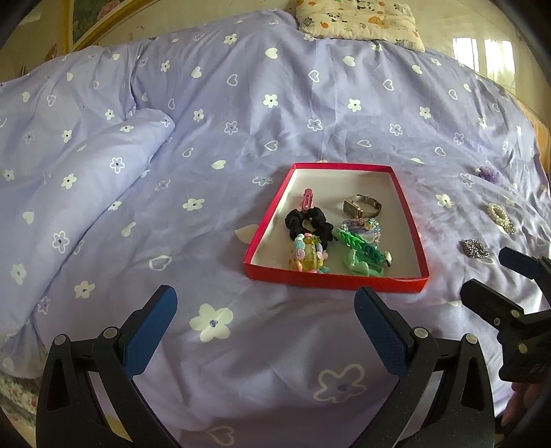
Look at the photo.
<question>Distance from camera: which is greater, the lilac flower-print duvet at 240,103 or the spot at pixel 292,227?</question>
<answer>lilac flower-print duvet at 240,103</answer>
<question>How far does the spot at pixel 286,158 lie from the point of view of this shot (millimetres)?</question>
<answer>482</answer>
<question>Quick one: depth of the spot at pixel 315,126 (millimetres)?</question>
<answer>525</answer>
